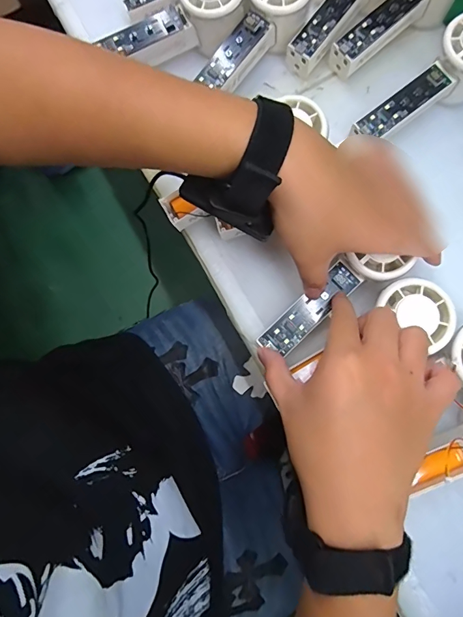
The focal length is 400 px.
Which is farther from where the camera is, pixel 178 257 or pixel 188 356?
pixel 178 257

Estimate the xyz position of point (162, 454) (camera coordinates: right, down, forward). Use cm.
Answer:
(-7.4, 15.7, 45.0)

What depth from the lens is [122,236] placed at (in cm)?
109.4

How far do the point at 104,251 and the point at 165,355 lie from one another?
0.694 m

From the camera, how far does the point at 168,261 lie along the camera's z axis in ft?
3.221

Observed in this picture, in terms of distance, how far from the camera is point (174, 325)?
51.4 cm

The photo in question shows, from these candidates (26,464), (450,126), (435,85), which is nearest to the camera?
(26,464)

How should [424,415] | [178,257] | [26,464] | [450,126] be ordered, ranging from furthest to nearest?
[178,257]
[450,126]
[26,464]
[424,415]

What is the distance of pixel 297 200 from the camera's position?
236 millimetres

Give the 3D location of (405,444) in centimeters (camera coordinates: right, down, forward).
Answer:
(9.8, 7.6, 22.9)

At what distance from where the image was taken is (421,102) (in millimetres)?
338

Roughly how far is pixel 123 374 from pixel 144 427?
0.205ft

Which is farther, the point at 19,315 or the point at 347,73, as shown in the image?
the point at 19,315

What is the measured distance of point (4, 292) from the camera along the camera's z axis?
3.528 ft

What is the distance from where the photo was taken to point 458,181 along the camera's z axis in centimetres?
38.3

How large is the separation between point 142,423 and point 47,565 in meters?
0.209

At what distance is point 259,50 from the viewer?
35.7cm

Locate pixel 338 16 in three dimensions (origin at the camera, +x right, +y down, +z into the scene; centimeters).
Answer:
(9.8, -26.9, 34.8)

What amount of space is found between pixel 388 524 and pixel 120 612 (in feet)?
0.631

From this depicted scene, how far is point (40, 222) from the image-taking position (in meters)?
1.048

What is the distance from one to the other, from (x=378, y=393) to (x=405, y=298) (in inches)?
3.67

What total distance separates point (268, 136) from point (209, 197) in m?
0.063

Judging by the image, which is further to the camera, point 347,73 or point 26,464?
point 347,73
